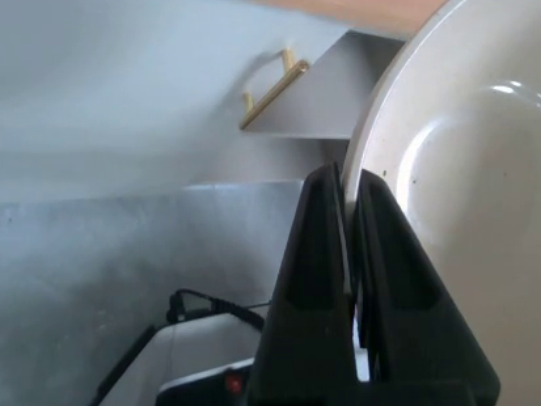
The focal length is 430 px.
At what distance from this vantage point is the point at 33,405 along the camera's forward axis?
0.801 metres

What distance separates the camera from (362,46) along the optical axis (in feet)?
2.430

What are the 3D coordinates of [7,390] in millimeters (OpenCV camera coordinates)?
(-459, 330, 786)

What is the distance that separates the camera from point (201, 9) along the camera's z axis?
267 millimetres

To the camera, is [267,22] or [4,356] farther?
[4,356]

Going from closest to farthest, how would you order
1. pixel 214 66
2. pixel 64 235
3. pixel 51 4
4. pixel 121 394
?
pixel 51 4
pixel 214 66
pixel 121 394
pixel 64 235

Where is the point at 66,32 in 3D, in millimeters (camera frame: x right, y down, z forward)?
(-128, -108, 278)

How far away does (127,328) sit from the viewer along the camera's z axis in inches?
34.80

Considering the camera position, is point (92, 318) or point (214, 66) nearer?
point (214, 66)

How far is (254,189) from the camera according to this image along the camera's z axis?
1.052m

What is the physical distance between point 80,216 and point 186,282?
25.2 cm

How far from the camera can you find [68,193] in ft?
2.356

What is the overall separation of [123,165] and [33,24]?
35.7cm

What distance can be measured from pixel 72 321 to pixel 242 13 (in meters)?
0.754

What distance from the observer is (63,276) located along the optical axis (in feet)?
2.777

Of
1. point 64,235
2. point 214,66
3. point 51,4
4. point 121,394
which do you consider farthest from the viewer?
point 64,235

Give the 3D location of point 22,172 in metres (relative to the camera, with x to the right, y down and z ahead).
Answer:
(-0.315, -0.040, 0.573)

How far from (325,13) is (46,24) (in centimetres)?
16.8

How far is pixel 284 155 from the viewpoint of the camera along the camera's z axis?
36.55 inches

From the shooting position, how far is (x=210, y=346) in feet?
2.331

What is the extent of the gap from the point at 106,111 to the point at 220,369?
1.554 ft

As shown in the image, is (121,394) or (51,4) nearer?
(51,4)

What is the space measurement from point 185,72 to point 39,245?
628 mm
